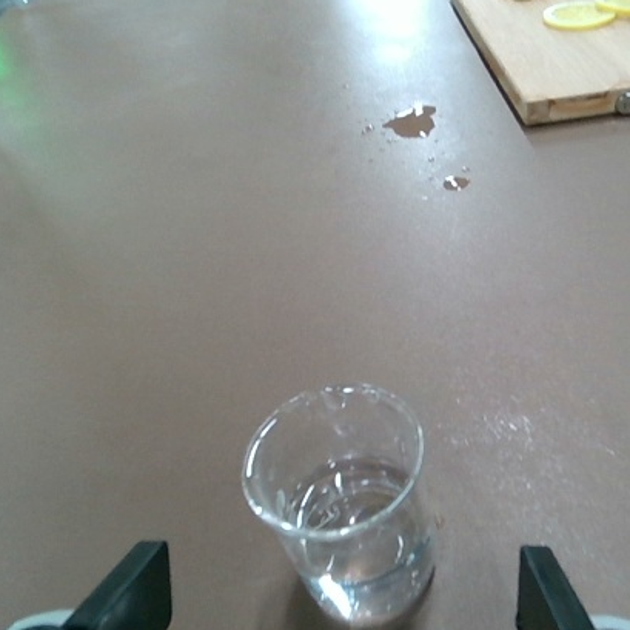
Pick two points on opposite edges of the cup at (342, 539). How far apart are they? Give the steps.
Physical size ≈ 7.2 cm
Endpoints: (323, 389), (353, 626)
Size in the image = √((353 - 323)² + (626 - 389)²) = 239 px
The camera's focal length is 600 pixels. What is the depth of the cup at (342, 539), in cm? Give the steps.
Depth = focal length · physical size / size in the image = 600 · 7.2 / 239 = 18.1 cm
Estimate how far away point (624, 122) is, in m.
0.384
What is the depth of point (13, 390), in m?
0.277
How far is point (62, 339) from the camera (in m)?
0.301
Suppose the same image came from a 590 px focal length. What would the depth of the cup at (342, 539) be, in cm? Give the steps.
Depth = focal length · physical size / size in the image = 590 · 7.2 / 239 = 17.8 cm
